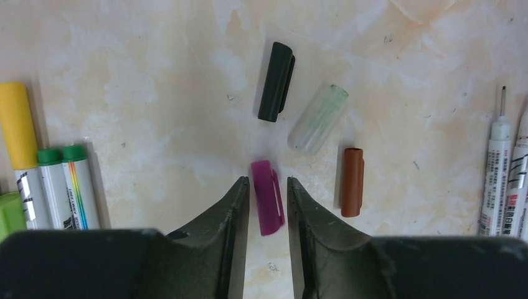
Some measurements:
How much more forward travel do the fingers need to be level with the black cap located at (x=282, y=58)? (in m) Round it. Tell me briefly. Answer: Around 0.05 meters to go.
The green cap located at (x=74, y=154) is on the left or the right of the end effector? Tell me briefly. Answer: My answer: left.
closest to fingertips? the purple cap located at (x=264, y=174) / the yellow cap located at (x=15, y=113)
Tell me briefly. Answer: Should be the purple cap.
